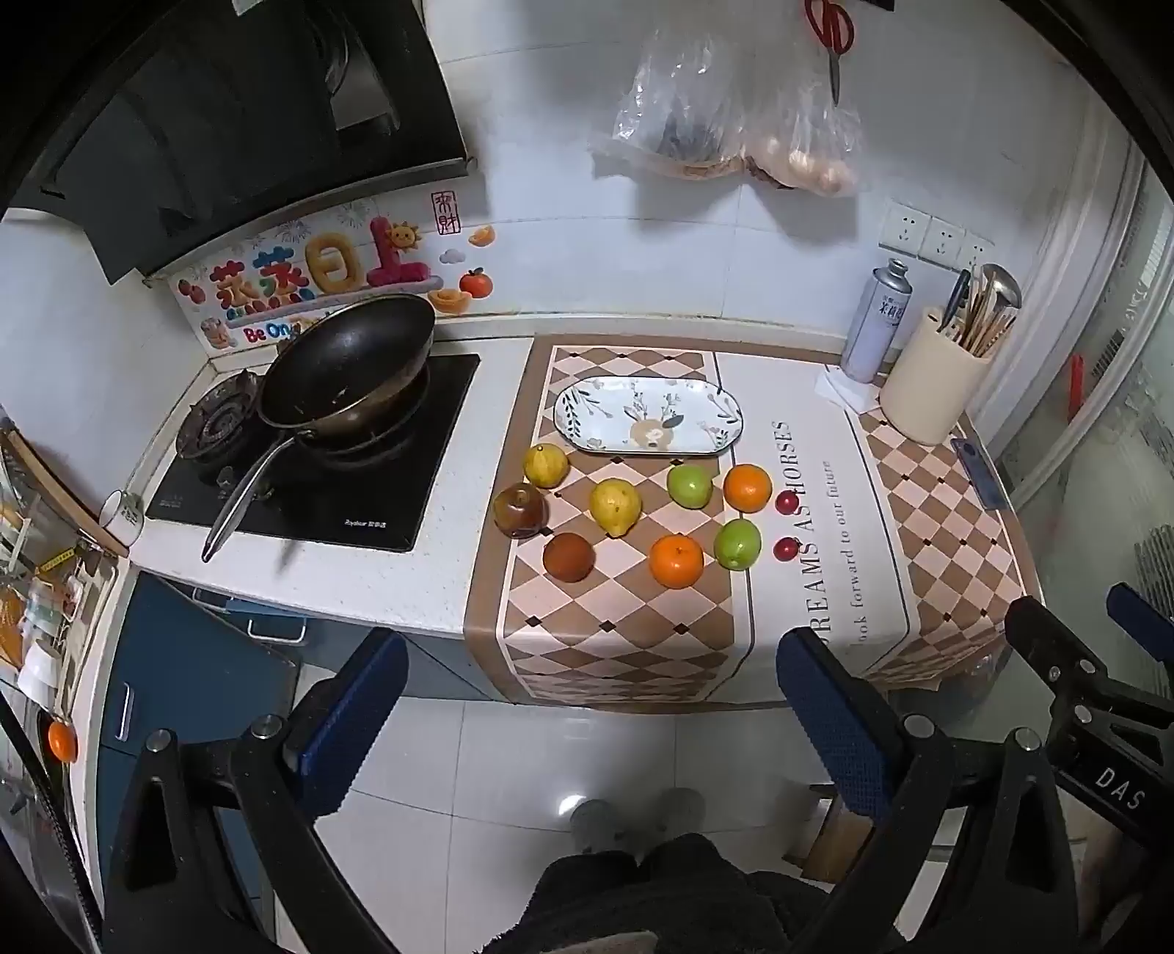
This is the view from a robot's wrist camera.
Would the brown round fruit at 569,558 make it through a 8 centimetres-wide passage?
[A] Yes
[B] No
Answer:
A
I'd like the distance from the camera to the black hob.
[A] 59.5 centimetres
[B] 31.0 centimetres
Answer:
A
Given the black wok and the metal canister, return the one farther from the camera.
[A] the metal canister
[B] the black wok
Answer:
B
